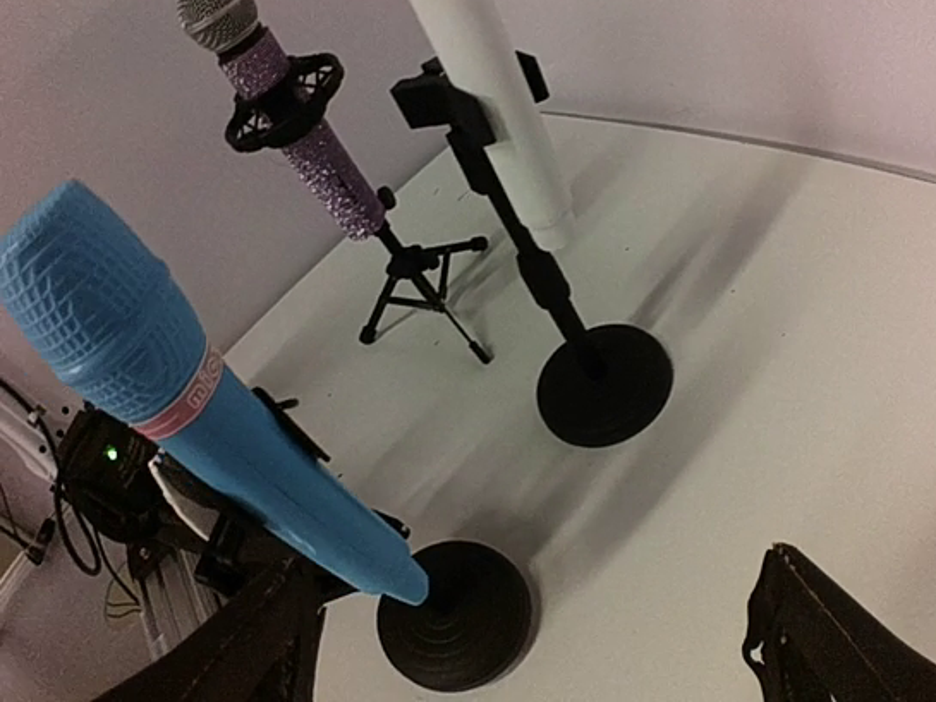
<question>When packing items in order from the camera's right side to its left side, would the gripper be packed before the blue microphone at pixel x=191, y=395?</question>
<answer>yes</answer>
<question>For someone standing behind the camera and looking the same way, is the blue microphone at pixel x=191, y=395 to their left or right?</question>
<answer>left</answer>
